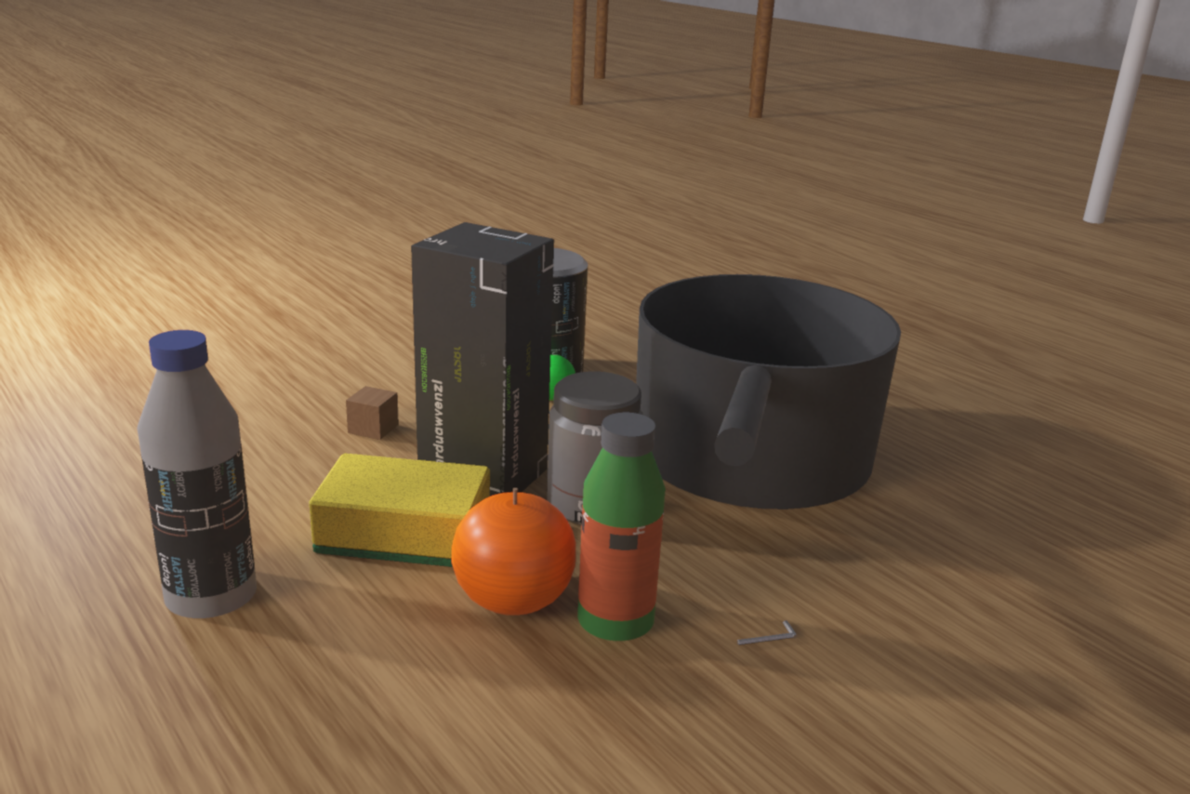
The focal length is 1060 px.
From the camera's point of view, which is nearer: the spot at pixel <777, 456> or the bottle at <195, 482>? bottle at <195, 482>
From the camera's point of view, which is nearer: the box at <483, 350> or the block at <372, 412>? box
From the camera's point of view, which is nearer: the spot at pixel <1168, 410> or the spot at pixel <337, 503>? spot at pixel <337, 503>
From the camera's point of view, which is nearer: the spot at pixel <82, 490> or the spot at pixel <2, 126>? spot at pixel <82, 490>
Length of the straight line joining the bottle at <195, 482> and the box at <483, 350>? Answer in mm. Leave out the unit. 208
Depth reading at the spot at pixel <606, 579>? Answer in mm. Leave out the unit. 616
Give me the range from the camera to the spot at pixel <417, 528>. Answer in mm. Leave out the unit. 683
